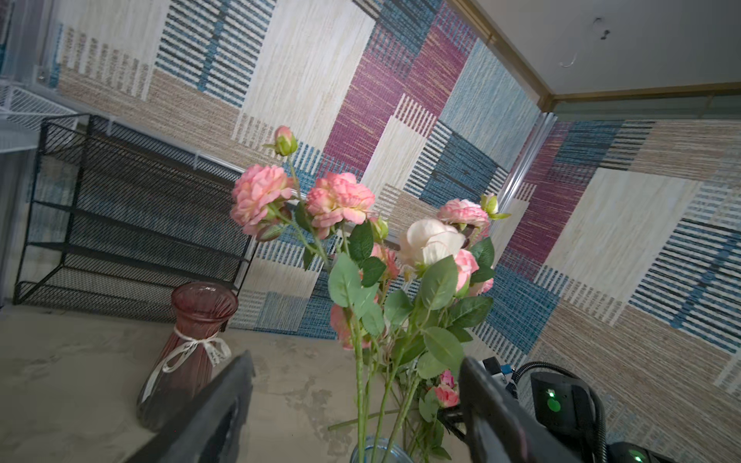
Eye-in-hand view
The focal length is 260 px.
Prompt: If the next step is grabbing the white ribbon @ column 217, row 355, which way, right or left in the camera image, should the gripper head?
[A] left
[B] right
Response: A

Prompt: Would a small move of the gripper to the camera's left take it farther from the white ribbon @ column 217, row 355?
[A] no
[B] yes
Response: A

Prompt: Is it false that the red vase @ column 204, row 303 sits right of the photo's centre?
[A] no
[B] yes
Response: B

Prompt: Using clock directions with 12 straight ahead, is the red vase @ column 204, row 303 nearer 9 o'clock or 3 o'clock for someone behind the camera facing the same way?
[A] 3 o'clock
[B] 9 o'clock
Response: B

